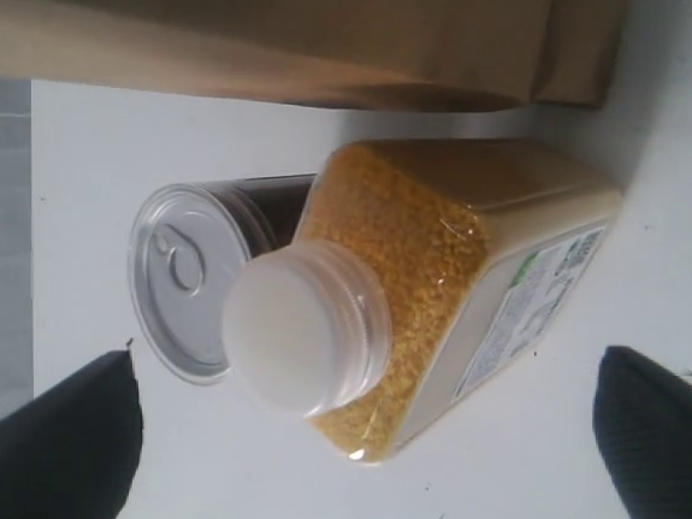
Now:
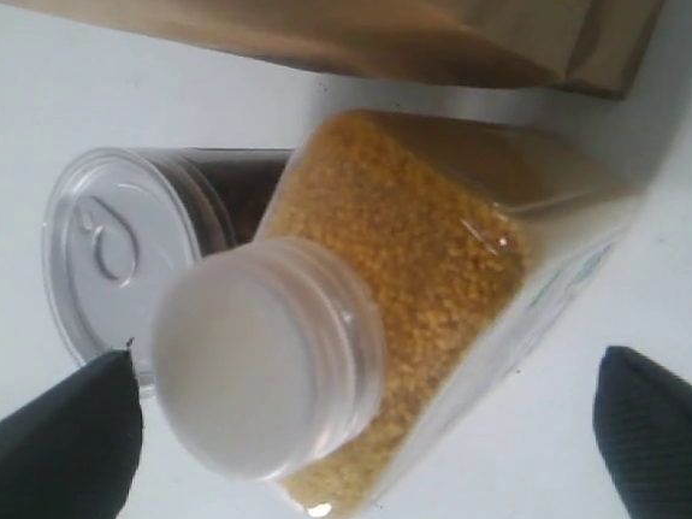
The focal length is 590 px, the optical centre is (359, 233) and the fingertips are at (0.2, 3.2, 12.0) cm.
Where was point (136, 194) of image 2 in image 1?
[200, 219]
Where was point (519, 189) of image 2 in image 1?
[489, 191]
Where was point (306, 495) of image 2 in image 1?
[346, 443]
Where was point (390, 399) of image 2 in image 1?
[401, 359]
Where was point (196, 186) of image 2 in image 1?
[246, 209]
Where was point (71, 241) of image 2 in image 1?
[150, 261]
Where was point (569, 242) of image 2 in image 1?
[533, 231]
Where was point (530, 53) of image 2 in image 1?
[486, 86]
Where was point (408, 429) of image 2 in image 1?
[416, 382]
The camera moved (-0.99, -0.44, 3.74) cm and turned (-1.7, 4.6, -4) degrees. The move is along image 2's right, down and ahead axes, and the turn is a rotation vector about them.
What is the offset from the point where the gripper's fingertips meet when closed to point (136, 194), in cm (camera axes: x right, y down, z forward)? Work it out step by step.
In image 1: (200, 219)
Lens distortion: small, but the point shifts too little to triangulate reliably
Estimated depth ≈ 16.9 cm
Right of the camera = (x - centre x) × depth / focal length = (136 - 359) × 16.9 / 590 = -6.4 cm
Down from the camera = (y - centre y) × depth / focal length = (194 - 233) × 16.9 / 590 = -1.1 cm
From the fingertips = (right, down, depth) - fingertips = (-6.4, -1.1, 16.9) - (0.2, 3.2, 12.0) = (-6.6, -4.3, 4.9) cm
Between the fingers? no
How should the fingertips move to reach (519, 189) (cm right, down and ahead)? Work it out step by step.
In image 1: (489, 191)
Lens distortion: small
With the camera's turn undone = (489, 191) rotated by (1.7, -4.6, 4) degrees = (444, 182)
Disparity in x = 444 - 519 = -75 px
Pixels from centre = 444 - 359 = 85 px
Depth = (focal length × move right - pixels from centre × move ahead) / disparity = (590 × (-0.99) - 85 × 3.74) / (-75) = (-584.1 - 317.9) / (-75) = -902 / (-75) = 12.0 cm
Right of the camera = (x - centre x) × depth / focal length = (519 - 359) × 12.0 / 590 = 3.3 cm
Down from the camera = (y - centre y) × depth / focal length = (189 - 233) × 12.0 / 590 = -0.9 cm
From the fingertips = (right, down, depth) - fingertips = (3.3, -0.9, 12.0) - (0.2, 3.2, 12.0) = (3.1, -4.1, 0.0) cm
Between the fingers? no
